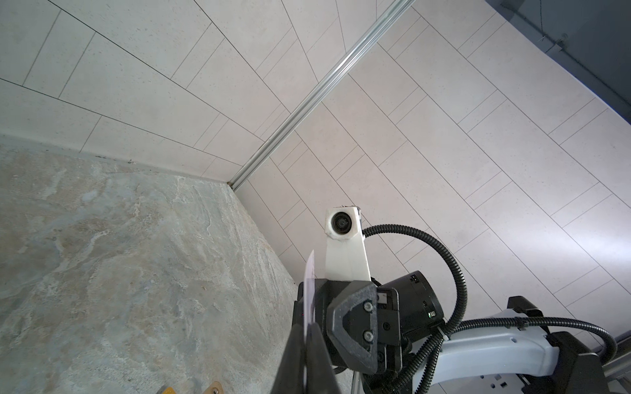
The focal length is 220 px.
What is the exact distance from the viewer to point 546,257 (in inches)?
23.12

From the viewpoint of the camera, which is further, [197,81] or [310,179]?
[310,179]

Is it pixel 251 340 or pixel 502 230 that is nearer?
pixel 251 340

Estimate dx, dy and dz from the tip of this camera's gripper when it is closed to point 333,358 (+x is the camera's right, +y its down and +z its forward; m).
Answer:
(0.026, 0.066, 0.092)

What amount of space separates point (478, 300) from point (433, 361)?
0.538 meters

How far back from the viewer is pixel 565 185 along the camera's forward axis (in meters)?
0.578

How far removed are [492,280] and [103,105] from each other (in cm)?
99.5

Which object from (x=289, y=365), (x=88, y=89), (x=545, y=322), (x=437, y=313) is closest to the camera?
(x=289, y=365)

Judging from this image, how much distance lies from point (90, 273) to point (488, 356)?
0.529 meters

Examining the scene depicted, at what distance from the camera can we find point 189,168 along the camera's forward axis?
26.19 inches

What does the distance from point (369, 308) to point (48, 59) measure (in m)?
0.521

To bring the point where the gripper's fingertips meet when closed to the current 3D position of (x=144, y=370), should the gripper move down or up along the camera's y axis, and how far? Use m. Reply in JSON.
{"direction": "down", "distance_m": 0.139}

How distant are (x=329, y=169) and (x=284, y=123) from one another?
227 mm

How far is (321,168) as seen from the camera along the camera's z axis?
0.780 metres

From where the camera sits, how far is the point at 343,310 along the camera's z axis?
15.7 cm

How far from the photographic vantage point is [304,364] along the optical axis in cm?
7.2

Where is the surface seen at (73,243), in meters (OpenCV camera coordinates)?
(-0.322, 0.044, 0.307)

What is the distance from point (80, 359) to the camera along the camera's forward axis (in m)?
0.241

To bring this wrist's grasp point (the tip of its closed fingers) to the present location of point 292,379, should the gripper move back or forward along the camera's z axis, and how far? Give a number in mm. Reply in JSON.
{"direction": "back", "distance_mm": 30}

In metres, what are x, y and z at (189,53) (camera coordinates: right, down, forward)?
(-0.221, -0.282, 0.426)

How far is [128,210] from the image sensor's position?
41.0cm

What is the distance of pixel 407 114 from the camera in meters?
0.694

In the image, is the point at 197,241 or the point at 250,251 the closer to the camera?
the point at 197,241

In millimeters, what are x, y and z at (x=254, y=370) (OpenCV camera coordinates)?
(-91, 275, 404)

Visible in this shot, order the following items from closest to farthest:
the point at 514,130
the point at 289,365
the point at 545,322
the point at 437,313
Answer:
the point at 289,365 → the point at 437,313 → the point at 545,322 → the point at 514,130

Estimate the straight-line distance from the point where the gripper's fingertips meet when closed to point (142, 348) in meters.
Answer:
0.315

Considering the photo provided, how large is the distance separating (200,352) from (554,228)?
87.7 cm
